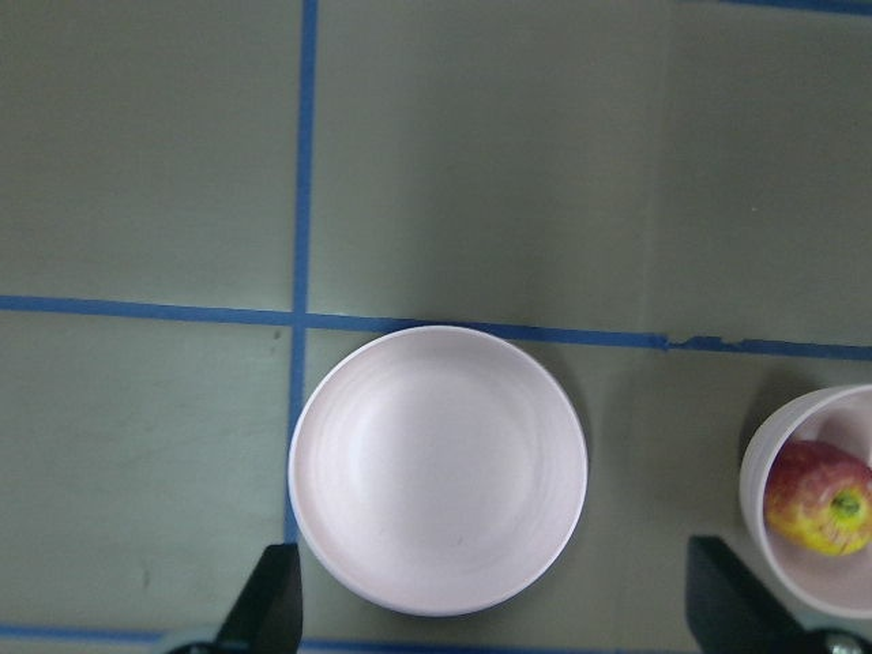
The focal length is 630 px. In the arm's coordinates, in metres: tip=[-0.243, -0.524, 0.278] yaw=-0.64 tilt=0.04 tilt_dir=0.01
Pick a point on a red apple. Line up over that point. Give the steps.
Red apple: pixel (819, 487)
Spot straight below the gripper: (445, 378)
Error right in the picture: about 0.231 m
Error up in the picture: about -0.061 m
Picture right, in the arm's axes = (cos(yaw), sin(yaw)) = (cos(-0.64), sin(-0.64)) = (0.802, -0.597)
Picture up, in the arm's axes = (-sin(yaw), cos(yaw)) = (0.597, 0.802)
Move = error right * picture right + error up * picture up = 0.231 * (0.802, -0.597) + (-0.061) * (0.597, 0.802) = (0.149, -0.187) m
Target = tip + move = (-0.243, -0.524) + (0.149, -0.187) = (-0.094, -0.711) m
Length of the move = sqrt(0.149^2 + (-0.187)^2) = 0.239 m
Lined up already (within 0.02 m)? 0.239 >= 0.02, so no
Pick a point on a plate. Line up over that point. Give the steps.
Plate: pixel (438, 462)
Spot straight below the gripper: (445, 378)
Error right in the picture: about -0.005 m
Error up in the picture: about -0.060 m
Picture right, in the arm's axes = (cos(yaw), sin(yaw)) = (cos(-0.64), sin(-0.64)) = (0.802, -0.597)
Picture up, in the arm's axes = (-sin(yaw), cos(yaw)) = (0.597, 0.802)
Move = error right * picture right + error up * picture up = -0.005 * (0.802, -0.597) + (-0.060) * (0.597, 0.802) = (-0.040, -0.045) m
Target = tip + move = (-0.243, -0.524) + (-0.040, -0.045) = (-0.283, -0.569) m
Length of the move = sqrt((-0.040)^2 + (-0.045)^2) = 0.060 m
Lined up already (within 0.02 m)? 0.060 >= 0.02, so no
